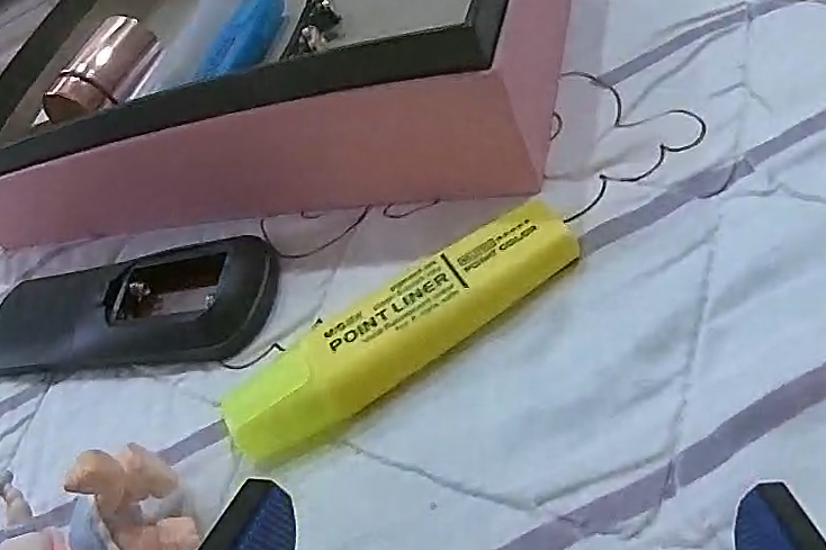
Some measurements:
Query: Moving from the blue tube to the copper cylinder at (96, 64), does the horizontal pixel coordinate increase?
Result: No.
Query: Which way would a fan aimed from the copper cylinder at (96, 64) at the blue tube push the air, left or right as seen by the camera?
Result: Right.
